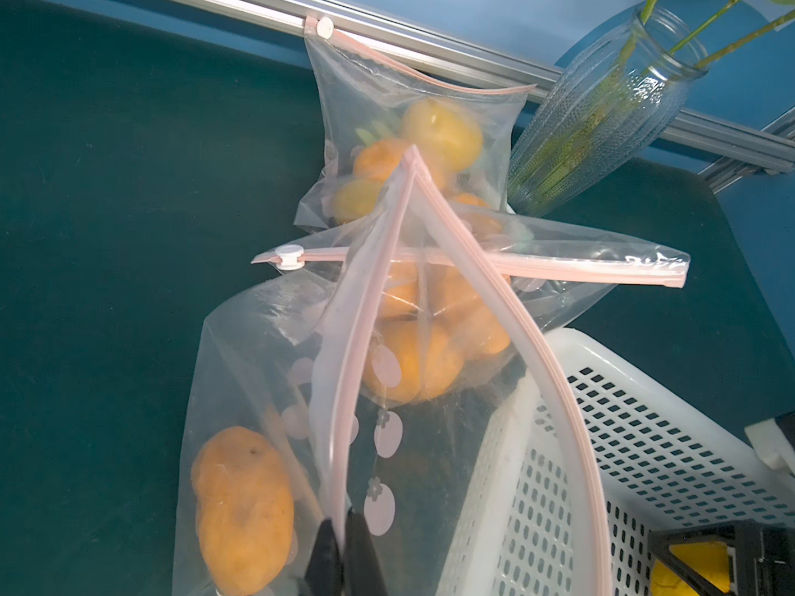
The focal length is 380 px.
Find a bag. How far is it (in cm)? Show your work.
Location: (391, 108)
Edges: (324, 124), (511, 133)
Apparent span = sqrt((511 - 324)^2 + (133 - 124)^2) = 187 px
Real span ≈ 18.5 cm
Distance = focal length * real span / apparent span = 380 * 18.5 / 187 = 37.6 cm
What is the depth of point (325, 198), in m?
0.346
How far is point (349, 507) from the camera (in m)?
0.091
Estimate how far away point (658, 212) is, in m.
0.532
